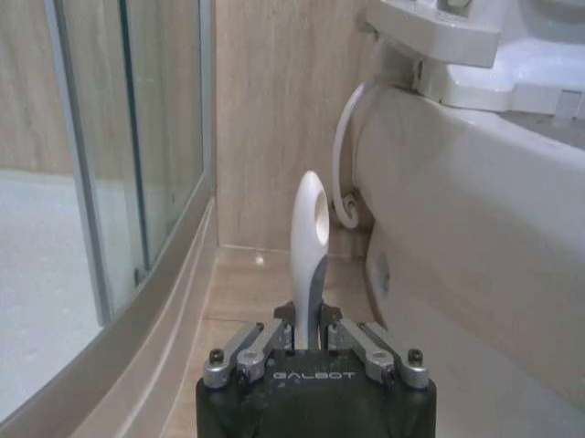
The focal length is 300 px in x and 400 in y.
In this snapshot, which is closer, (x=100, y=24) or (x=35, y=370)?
(x=100, y=24)

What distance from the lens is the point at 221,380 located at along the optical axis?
11.8cm

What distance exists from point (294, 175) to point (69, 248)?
51.3 centimetres

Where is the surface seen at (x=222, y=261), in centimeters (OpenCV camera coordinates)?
(-18.0, 7.4, 73.8)

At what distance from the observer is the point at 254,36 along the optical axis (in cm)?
66.6

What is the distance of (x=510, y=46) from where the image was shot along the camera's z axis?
411 millimetres

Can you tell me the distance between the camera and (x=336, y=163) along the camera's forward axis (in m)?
0.577

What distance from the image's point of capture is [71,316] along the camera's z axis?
509mm

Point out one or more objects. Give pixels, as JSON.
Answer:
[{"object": "shower glass", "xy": [127, 155]}]

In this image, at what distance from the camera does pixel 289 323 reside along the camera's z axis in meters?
0.165

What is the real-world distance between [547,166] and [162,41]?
1.856 ft

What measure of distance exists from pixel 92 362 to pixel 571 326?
0.495 meters

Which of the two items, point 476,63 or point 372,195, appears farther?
point 372,195

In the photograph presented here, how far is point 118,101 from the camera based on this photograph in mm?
391

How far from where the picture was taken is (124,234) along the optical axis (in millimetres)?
421

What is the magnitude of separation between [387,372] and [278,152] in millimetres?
649

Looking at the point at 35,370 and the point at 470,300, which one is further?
the point at 35,370

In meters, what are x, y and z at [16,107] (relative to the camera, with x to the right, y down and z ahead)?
(-0.675, -0.208, 0.718)
